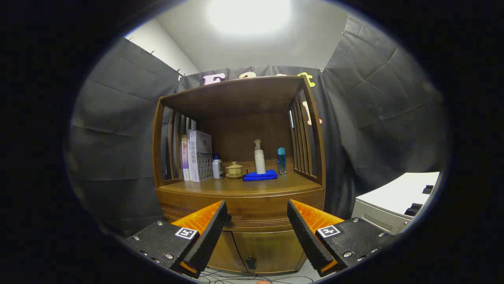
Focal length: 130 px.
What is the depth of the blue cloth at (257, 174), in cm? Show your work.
Real span ≈ 13.1 cm
Opposite edges: (244, 176), (277, 173)
Span in pixels = √((277 − 244)² + (176 − 173)²) = 33 px
Depth = focal length × real span ÷ span in pixels = 130 × 13.1 ÷ 33 = 51.6 cm
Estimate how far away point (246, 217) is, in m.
0.290
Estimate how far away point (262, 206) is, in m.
0.292
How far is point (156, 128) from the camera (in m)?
0.361
